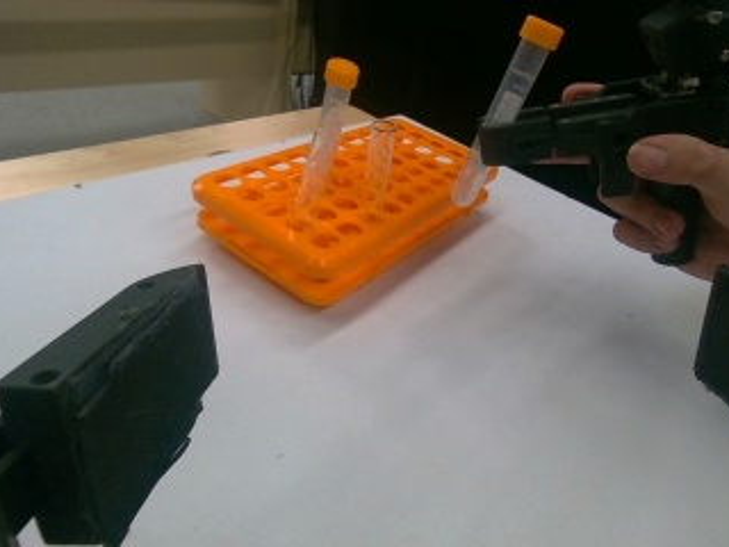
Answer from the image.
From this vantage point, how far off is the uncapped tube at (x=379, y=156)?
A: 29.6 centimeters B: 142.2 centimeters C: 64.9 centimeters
A
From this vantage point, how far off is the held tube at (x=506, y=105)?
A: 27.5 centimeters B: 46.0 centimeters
A
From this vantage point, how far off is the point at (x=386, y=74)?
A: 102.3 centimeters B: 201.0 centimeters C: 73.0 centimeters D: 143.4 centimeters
D
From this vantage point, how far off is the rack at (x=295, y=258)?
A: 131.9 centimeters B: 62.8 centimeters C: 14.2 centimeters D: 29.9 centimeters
D
